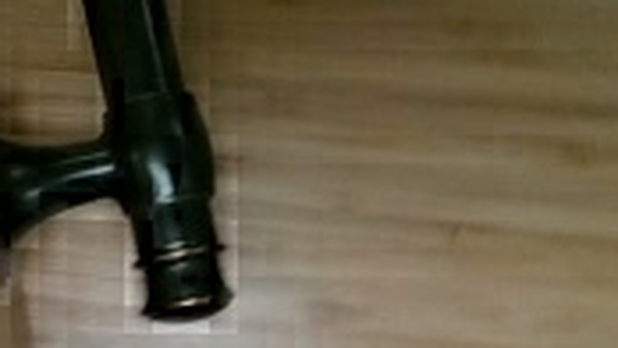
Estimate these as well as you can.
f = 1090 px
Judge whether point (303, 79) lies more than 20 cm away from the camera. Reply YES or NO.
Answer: YES
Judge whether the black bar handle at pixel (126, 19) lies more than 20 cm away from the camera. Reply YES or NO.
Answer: YES
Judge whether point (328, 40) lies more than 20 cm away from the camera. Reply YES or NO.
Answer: YES
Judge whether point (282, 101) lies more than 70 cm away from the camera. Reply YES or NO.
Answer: NO
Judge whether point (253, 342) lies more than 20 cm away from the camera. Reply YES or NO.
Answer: YES
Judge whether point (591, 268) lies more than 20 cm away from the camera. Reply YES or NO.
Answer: YES
